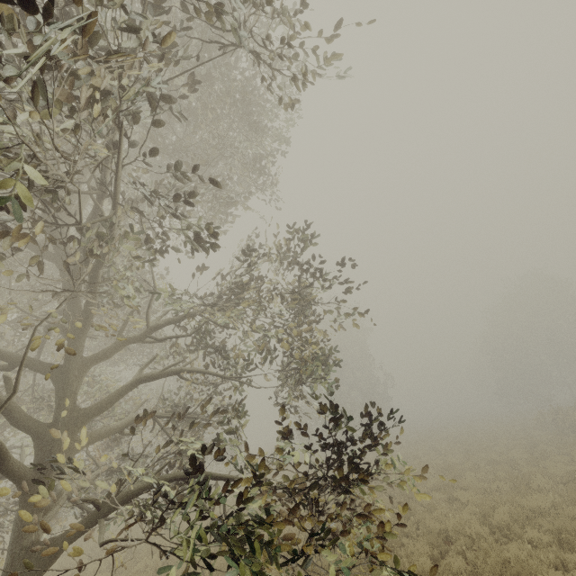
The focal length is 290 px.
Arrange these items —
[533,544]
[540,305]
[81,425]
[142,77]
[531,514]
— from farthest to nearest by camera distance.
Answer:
1. [540,305]
2. [531,514]
3. [533,544]
4. [81,425]
5. [142,77]

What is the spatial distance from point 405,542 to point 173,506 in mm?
6981

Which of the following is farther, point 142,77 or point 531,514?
point 531,514

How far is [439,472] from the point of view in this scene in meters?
14.6

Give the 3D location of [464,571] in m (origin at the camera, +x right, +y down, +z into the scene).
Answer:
(4.14, 6.62, 6.74)

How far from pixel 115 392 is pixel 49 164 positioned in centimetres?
517

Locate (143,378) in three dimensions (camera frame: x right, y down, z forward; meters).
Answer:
(-3.07, 1.92, 6.12)

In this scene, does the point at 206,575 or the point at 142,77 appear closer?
the point at 142,77

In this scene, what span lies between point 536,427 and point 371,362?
15.9 m

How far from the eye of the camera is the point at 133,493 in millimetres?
4719

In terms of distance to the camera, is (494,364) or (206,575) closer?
(206,575)

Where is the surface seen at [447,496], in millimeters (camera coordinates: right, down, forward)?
(6266, 8173, 11297)

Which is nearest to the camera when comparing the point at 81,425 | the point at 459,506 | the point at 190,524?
the point at 190,524

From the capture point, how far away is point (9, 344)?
9.38m

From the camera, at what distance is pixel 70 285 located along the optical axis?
238 inches

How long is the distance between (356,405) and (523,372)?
82.4 ft

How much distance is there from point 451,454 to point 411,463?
2.79 metres

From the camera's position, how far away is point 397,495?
42.8 feet

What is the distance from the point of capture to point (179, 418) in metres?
5.26

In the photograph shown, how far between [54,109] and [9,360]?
5353mm

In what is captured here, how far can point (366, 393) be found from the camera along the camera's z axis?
3153cm

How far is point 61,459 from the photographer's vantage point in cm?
367
